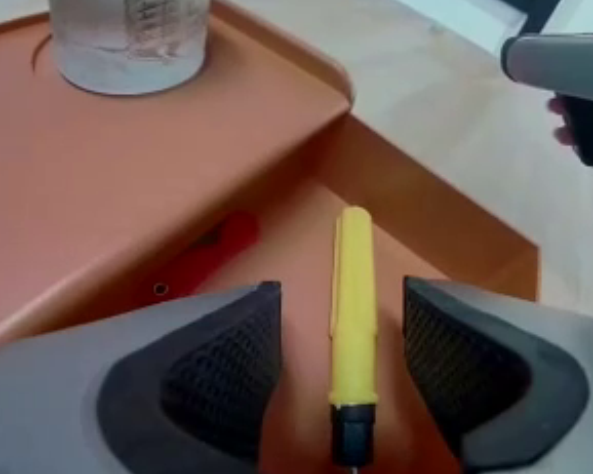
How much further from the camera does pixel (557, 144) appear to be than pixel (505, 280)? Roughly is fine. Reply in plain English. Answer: Along the optical axis, pixel (557, 144) is offset behind pixel (505, 280) by 19 cm.
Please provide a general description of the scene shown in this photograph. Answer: Two dark, textured gripper fingers extend into view on either side of a slender yellow object with a black section near its lower end, above an orange container. A red object lies in the shaded part of the container, and a clear vessel stands on the raised orange surface at the upper left. Part of another grey and black device is visible at the upper right, above a pale surface.
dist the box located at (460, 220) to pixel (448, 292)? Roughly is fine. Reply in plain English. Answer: The vector from the box located at (460, 220) to pixel (448, 292) has a length of 6 cm.
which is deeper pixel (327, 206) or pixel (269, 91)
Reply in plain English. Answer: Ranking pixel (327, 206) and pixel (269, 91) by depth, the farther comes out as pixel (327, 206).
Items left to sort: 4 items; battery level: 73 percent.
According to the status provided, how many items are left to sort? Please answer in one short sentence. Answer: There are 4 items left to sort.
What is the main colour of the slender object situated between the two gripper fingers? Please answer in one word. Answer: Yellow
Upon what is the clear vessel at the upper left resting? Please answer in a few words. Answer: On the raised orange surface
